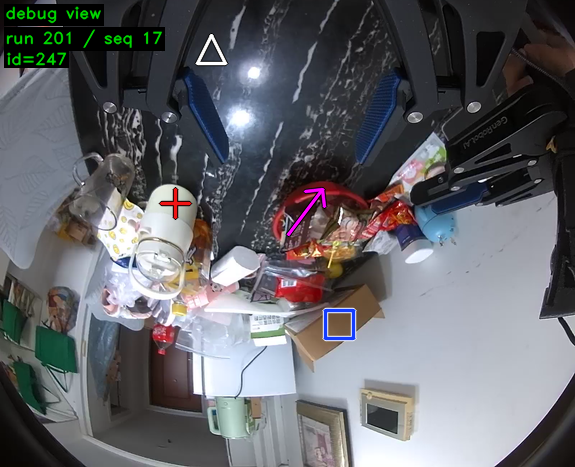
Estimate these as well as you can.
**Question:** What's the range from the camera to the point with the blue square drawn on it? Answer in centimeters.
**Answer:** 50.4 centimetres.

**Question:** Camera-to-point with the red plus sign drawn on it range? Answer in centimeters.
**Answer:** It's roughly 33.2 centimetres from the lens.

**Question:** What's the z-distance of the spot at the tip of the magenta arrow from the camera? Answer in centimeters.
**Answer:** Looks like 33.7 centimetres.

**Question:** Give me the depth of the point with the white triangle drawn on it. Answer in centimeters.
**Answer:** Around 19.2 centimetres.

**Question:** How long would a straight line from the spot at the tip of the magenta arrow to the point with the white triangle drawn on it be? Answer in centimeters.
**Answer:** Straight line: 25.8 centimetres.

